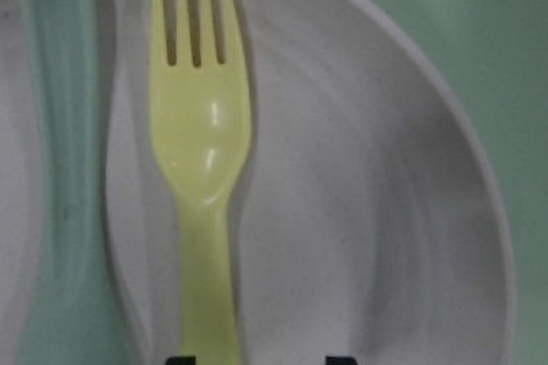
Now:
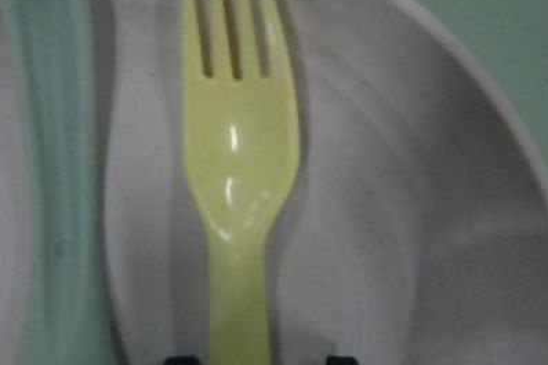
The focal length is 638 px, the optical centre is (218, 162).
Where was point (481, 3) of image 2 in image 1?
[430, 1]
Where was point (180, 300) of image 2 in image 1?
[171, 259]
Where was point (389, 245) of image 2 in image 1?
[353, 211]
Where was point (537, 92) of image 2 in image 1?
[480, 78]
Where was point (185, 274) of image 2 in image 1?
[176, 236]
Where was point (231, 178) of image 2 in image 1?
[215, 150]
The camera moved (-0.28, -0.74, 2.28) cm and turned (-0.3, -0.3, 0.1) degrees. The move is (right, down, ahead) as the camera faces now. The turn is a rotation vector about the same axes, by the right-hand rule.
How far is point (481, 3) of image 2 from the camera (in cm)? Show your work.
Match in image 1: (430, 1)
Lens distortion: small
Corrected for the turn = (430, 1) rotated by (0.3, 0.3, -0.1) degrees = (434, -3)
Disparity in x = 434 − 481 = -47 px
Pixels from centre = 434 − 218 = 216 px
Depth = (focal length × move right − pixels from centre × move ahead) / disparity = (638 × (-0.28) − 216 × 2.28) / (-47) = (-178.64 − 492.48) / (-47) = -671.12 / (-47) = 14.3 cm
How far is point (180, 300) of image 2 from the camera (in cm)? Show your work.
Match in image 1: (171, 259)
Lens distortion: small
Corrected for the turn = (171, 259) rotated by (0.3, 0.3, -0.1) degrees = (175, 256)
Disparity in y = 256 − 300 = -44 px
Pixels from centre = 256 − 162 = 94 px
Depth = (focal length × move down − pixels from centre × move ahead) / disparity = (638 × (-0.74) − 94 × 2.28) / (-44) = (-472.12 − 214.32) / (-44) = -686.44 / (-44) = 15.6 cm
